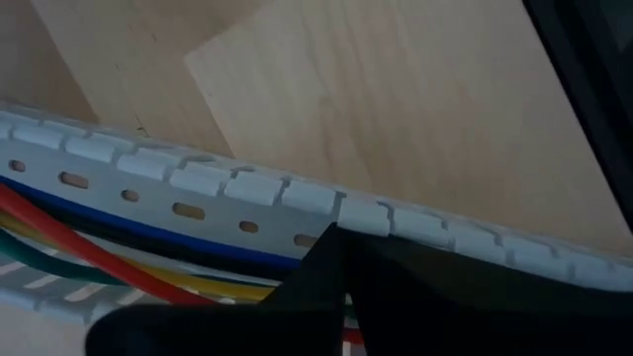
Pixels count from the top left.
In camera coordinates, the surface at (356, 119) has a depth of twelve centimetres.
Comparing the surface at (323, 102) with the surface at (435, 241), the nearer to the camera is the surface at (435, 241).
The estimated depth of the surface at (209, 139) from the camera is thirteen centimetres.
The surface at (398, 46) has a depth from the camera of twelve centimetres.
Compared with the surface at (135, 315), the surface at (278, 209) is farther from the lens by six centimetres.
